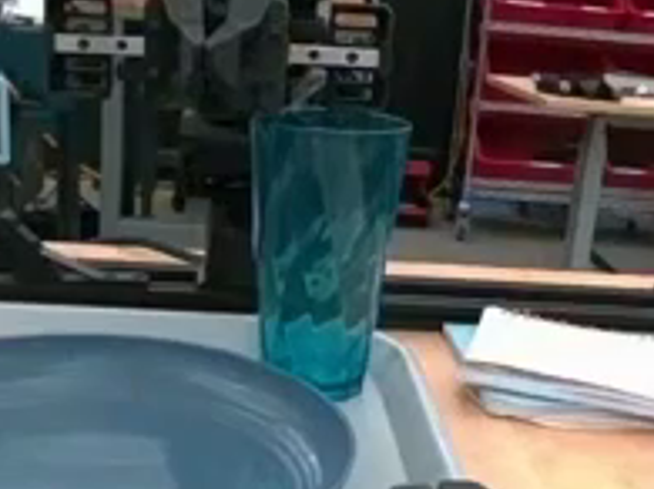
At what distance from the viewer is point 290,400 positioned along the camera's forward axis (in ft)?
1.744

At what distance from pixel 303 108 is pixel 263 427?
0.177m

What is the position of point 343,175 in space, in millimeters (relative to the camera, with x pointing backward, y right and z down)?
(-571, 9, -34)

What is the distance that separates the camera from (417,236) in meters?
3.607

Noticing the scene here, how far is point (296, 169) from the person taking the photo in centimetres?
57.1

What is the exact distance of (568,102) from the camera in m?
3.194

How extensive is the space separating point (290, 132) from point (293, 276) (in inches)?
3.05

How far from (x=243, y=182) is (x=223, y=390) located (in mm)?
212

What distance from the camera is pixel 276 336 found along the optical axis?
61.0 cm

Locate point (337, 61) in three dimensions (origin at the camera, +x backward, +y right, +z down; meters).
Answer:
(-0.590, 0.005, -0.095)

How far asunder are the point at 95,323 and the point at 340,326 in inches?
6.82

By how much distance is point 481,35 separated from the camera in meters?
3.702

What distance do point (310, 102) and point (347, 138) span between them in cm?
4.8

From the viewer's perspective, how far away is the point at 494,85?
11.391ft

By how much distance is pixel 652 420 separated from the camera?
24.24 inches

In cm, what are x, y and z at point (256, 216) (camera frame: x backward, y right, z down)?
(-60.3, -3.8, -1.5)

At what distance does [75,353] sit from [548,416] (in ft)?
0.868

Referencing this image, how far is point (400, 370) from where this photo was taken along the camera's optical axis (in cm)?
62.2
